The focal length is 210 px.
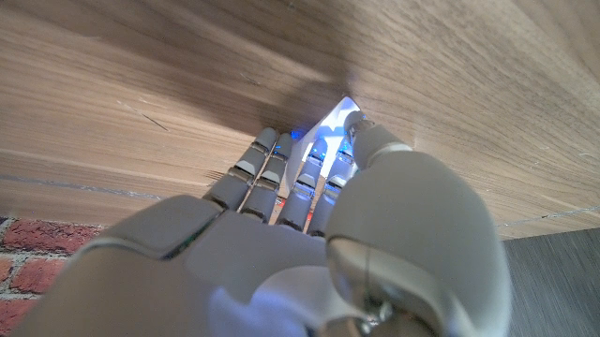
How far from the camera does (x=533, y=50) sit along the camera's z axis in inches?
4.78

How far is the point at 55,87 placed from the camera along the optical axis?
12.6 centimetres
